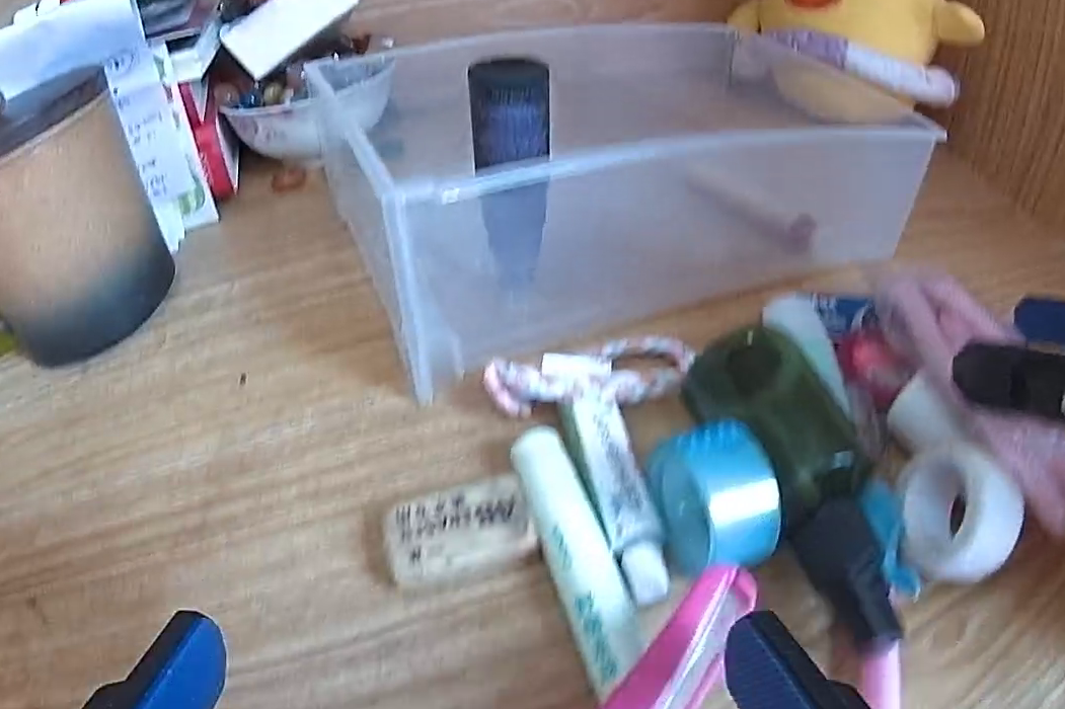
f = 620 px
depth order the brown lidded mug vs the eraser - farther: the brown lidded mug
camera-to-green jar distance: 15.0 cm
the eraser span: 4.0 cm
